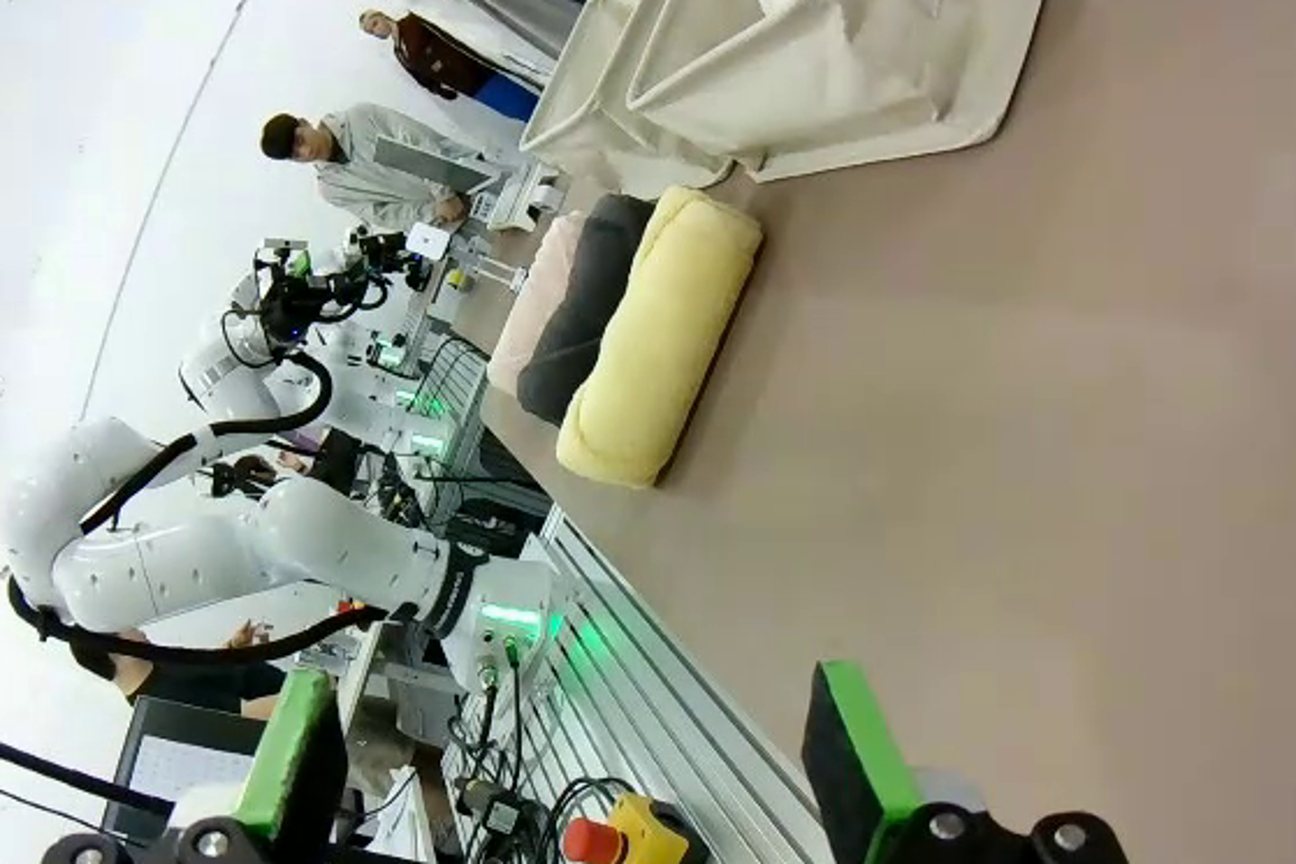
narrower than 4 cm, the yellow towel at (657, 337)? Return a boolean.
False
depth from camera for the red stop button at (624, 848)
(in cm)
~62.1 cm
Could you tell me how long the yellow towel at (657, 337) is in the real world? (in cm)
~20.7 cm
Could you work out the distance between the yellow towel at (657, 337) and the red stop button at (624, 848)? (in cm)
~39.7 cm
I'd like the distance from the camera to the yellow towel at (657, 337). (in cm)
~55.9 cm
